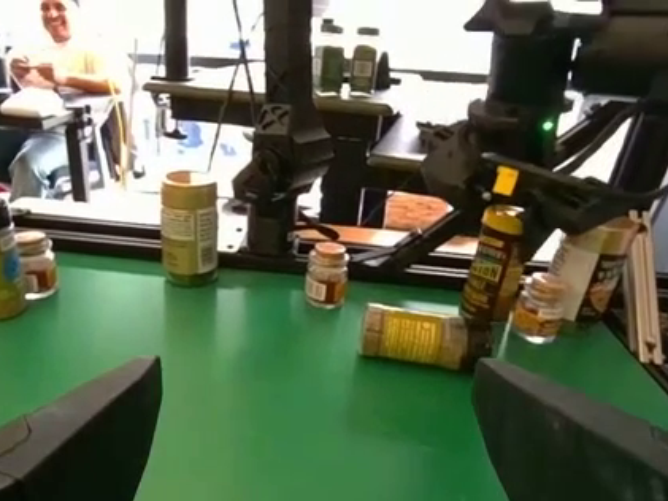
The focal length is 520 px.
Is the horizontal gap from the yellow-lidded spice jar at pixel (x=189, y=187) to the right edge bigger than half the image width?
yes
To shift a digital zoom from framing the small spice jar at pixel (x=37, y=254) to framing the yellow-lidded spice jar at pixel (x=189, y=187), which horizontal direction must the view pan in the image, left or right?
right
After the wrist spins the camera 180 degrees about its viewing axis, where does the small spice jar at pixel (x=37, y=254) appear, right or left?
right
